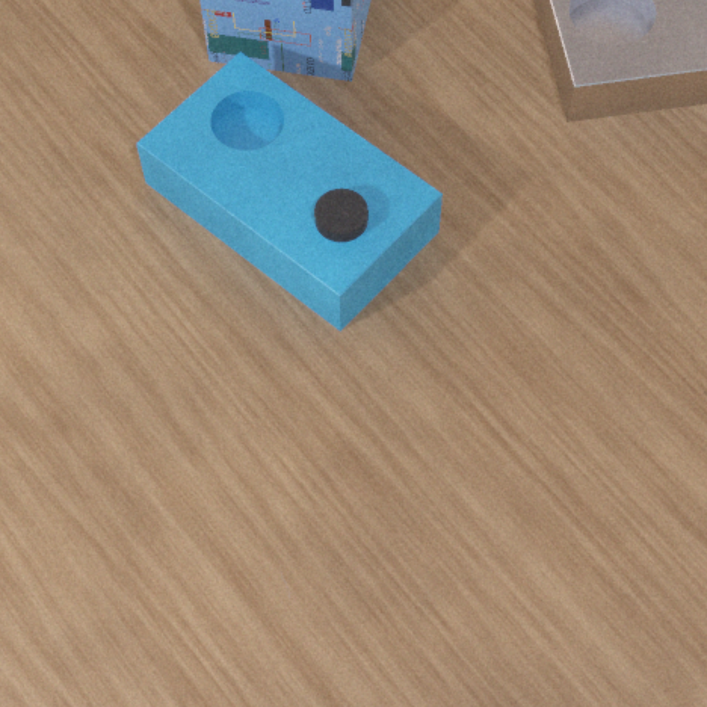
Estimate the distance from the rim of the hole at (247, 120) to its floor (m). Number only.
0.01
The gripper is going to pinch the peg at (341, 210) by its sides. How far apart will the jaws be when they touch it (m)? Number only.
0.02
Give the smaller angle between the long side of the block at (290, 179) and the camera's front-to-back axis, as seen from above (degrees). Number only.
49
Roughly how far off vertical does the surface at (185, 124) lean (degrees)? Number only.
90
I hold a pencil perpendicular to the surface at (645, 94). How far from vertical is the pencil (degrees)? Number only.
90
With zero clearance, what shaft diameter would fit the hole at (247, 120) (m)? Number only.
0.03
